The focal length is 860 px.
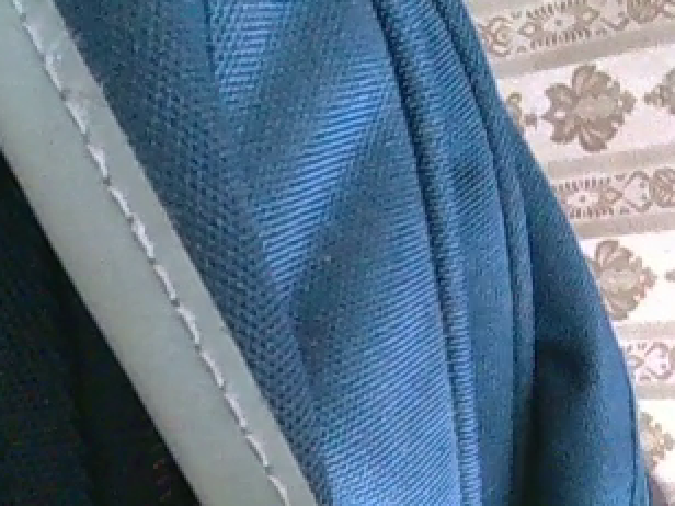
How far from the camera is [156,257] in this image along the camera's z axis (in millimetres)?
69

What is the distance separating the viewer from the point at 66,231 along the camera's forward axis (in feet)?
0.225

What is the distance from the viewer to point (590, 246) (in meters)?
0.712

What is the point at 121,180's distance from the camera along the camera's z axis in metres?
0.070

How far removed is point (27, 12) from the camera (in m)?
0.072

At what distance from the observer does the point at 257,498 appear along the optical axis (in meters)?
0.068

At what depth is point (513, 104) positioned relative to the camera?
2.364 feet

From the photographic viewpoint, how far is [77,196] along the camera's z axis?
6.9 cm

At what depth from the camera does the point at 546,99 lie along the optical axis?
0.707 meters
